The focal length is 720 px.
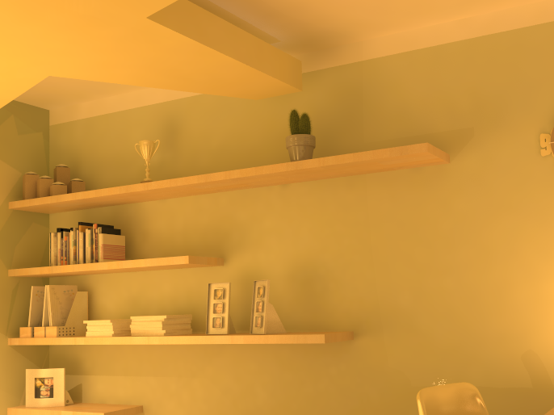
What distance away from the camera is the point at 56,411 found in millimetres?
3975

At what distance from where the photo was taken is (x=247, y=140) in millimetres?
3866

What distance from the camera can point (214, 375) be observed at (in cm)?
382

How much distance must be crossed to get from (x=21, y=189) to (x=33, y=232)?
27 cm

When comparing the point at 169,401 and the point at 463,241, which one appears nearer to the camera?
the point at 463,241

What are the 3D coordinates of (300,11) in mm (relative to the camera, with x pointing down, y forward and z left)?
(-864, 3214, -107)

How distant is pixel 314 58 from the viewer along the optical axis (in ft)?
12.1

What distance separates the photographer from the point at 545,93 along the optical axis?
3.07 meters

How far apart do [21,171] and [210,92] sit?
5.13 feet

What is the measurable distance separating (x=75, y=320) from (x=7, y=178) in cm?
95

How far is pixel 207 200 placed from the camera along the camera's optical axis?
396 cm

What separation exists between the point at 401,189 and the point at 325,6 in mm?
896

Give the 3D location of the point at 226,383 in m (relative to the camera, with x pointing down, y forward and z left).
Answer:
(0.93, 3.77, 0.27)

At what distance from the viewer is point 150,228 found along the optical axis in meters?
4.15

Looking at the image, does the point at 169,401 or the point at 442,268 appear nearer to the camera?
the point at 442,268

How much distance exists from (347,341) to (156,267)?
44.2 inches

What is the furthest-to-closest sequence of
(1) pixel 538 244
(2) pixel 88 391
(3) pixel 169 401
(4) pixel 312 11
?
(2) pixel 88 391, (3) pixel 169 401, (4) pixel 312 11, (1) pixel 538 244

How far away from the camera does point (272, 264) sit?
12.1 feet

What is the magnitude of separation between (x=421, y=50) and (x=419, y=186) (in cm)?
65

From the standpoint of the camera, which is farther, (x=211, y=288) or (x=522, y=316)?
(x=211, y=288)

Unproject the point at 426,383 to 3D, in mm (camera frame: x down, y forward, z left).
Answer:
(802, 3200, -683)

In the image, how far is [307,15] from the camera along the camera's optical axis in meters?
3.26

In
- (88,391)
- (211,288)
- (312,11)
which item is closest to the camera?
(312,11)
